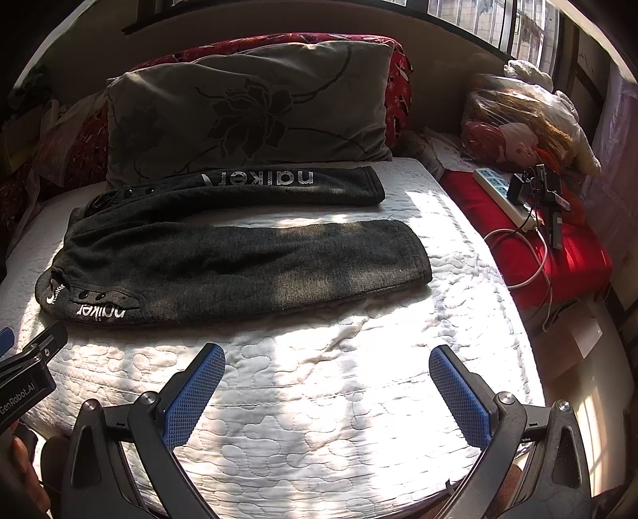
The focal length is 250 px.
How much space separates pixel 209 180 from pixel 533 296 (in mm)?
619

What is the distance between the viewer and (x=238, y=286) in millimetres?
227

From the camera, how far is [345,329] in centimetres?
23.3

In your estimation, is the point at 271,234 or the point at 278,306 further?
the point at 271,234

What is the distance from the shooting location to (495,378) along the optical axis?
0.677 feet

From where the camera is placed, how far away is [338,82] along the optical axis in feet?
1.149

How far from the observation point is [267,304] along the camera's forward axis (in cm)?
22.0

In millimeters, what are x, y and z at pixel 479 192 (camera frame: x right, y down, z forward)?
(388, -206, 504)

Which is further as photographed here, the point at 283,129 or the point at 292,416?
the point at 283,129

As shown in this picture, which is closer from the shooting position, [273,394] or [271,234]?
[273,394]

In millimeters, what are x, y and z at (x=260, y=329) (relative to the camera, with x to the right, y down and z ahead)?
(-63, 53, 226)

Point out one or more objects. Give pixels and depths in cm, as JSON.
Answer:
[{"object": "power strip", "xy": [503, 192], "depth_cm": 45.6}]

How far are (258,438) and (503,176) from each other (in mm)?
844

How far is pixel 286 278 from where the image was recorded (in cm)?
24.0

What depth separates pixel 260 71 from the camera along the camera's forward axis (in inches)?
12.76

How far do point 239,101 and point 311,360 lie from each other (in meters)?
0.448

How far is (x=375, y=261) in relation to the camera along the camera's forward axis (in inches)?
10.32

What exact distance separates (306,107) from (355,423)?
19.13 inches
